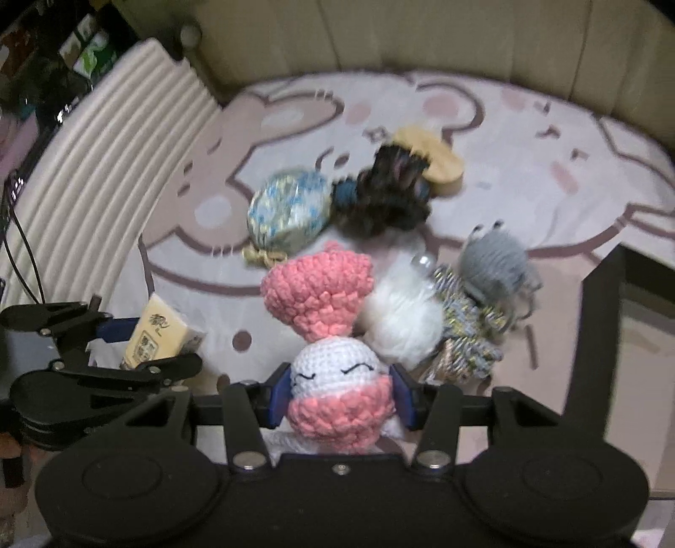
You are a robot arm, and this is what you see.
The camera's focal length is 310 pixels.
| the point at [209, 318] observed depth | 0.292 meters |
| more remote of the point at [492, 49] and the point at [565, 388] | the point at [492, 49] |
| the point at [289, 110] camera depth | 0.394 meters |
